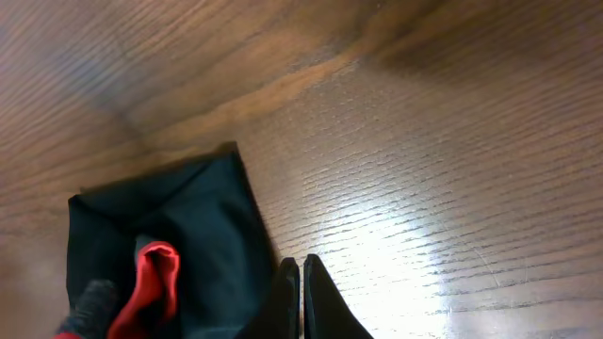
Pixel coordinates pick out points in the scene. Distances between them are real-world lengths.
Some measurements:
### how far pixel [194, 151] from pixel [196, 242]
75 millimetres

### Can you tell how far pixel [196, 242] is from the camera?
248 millimetres

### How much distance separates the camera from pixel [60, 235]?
316 millimetres

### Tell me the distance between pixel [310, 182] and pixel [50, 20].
260 millimetres

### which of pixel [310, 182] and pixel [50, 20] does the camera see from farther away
pixel [50, 20]

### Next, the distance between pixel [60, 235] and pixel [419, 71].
370 millimetres

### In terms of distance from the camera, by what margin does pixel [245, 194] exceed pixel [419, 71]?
56 millimetres

